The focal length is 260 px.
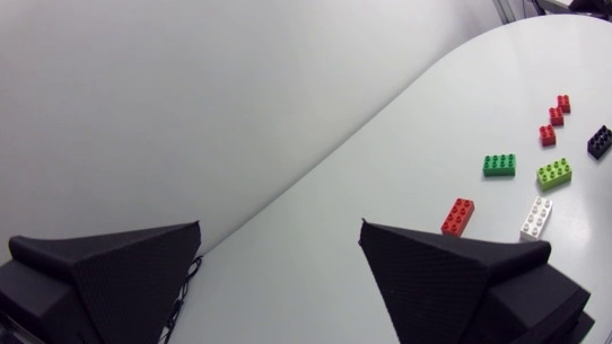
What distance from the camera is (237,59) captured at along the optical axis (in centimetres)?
68.8

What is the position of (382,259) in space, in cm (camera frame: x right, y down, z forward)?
(3.0, 3.4, 9.2)

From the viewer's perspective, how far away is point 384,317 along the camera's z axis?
316 millimetres

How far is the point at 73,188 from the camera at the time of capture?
637 mm

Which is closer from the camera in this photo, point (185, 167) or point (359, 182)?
point (359, 182)

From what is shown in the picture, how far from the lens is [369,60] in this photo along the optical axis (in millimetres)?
802

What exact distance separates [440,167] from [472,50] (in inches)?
23.61

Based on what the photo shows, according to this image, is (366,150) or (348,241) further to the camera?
(366,150)

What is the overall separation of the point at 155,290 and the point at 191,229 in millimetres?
32

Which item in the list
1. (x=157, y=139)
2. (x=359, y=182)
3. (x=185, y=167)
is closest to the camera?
(x=359, y=182)

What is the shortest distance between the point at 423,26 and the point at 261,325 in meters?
1.10

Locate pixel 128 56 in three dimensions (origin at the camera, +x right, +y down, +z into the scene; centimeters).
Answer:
(-53.1, -34.9, 58.0)

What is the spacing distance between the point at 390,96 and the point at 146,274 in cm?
92.4

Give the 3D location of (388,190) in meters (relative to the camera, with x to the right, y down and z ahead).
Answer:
(0.179, 0.039, 0.532)

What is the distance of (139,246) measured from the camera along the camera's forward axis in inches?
2.40

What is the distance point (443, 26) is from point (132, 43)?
116.2 cm

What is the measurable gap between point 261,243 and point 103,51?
0.78 metres

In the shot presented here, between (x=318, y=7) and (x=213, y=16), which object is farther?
(x=318, y=7)

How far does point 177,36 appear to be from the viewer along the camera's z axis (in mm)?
612

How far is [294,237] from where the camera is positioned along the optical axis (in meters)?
0.62

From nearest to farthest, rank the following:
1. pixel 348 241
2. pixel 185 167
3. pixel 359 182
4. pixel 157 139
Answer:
pixel 348 241 < pixel 359 182 < pixel 157 139 < pixel 185 167

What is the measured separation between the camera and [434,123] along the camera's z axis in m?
0.59

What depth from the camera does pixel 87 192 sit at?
658mm
